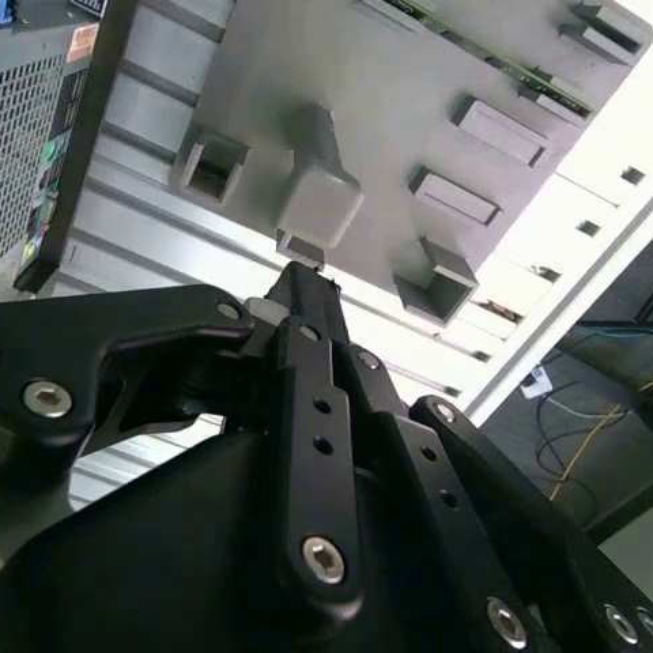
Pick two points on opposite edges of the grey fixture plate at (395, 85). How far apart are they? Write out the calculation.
True span ~ 21.5 cm
Edges: (211, 70), (520, 211)
Span in the image = sqrt((520 - 211)**2 + (211 - 70)**2) = 340 px
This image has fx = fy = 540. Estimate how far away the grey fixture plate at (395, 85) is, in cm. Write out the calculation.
Depth = focal length * true span / span in the image = 540 * 21.5 / 340 = 34.1 cm
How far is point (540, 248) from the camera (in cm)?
37.2
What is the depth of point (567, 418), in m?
1.506
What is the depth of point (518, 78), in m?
0.304
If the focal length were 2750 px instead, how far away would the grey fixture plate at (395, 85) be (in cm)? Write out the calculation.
Depth = focal length * true span / span in the image = 2750 * 21.5 / 340 = 173.9 cm
